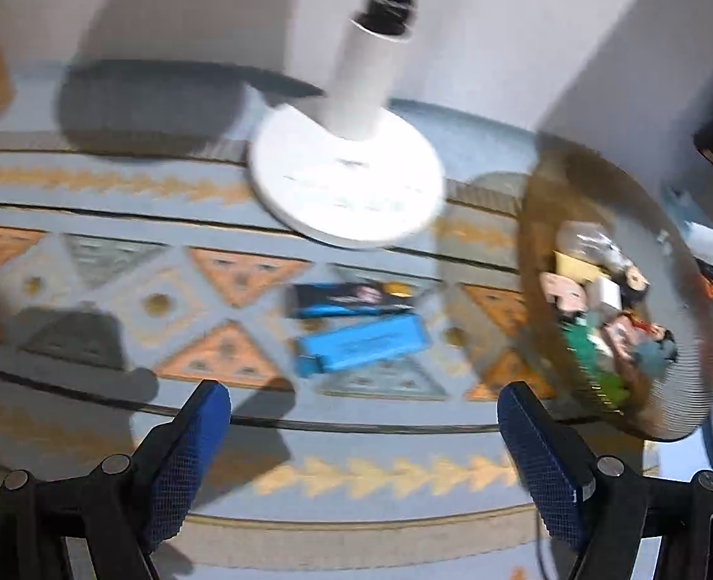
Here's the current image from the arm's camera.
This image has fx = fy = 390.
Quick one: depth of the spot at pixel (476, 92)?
Around 340 millimeters
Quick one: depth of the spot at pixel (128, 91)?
Around 291 millimeters
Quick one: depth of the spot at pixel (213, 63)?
Around 311 millimeters
